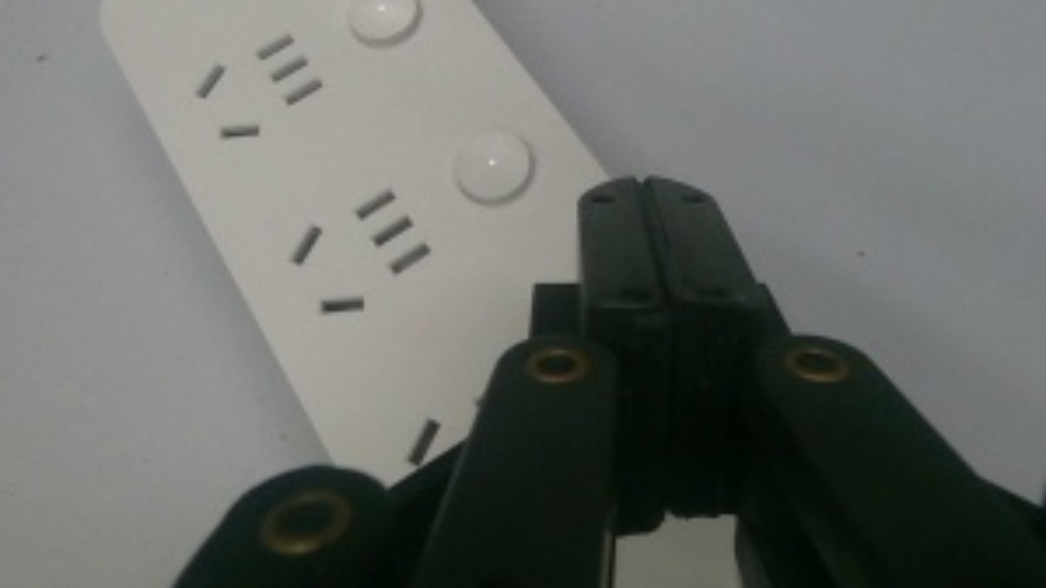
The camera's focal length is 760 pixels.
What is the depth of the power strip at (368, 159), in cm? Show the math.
Real size ≈ 6.4 cm
Endpoints: (217, 244), (523, 74)
Apparent size = √((523 − 217)² + (244 − 74)²) = 350 px
Depth = focal length × real size ÷ apparent size = 760 × 6.4 ÷ 350 = 13.9 cm
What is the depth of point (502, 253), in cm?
13.4
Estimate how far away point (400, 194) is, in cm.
13.9
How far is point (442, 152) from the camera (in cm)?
14.2
